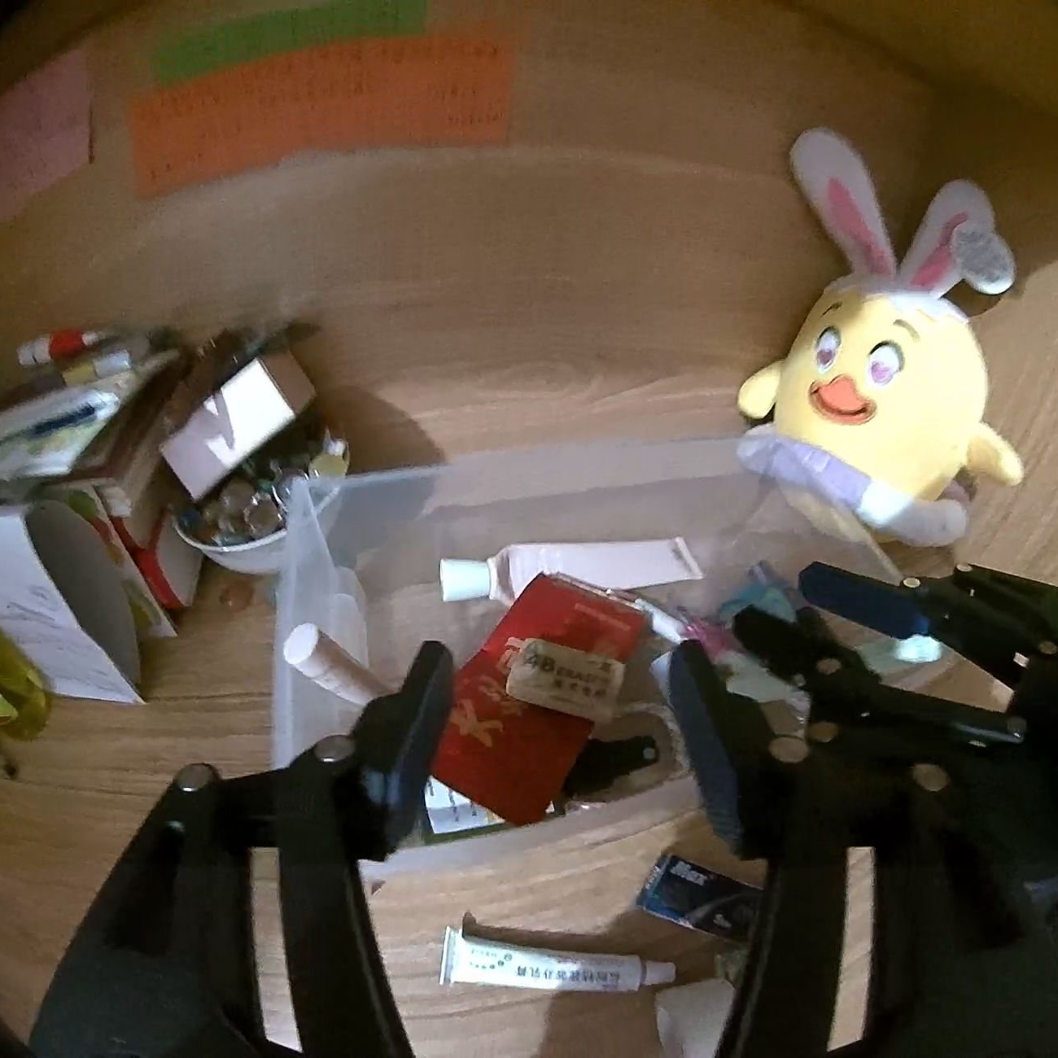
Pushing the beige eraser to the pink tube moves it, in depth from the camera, farther
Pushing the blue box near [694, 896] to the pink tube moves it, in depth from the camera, farther
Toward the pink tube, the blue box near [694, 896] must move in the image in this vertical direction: up.
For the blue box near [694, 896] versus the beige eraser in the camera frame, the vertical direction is down.
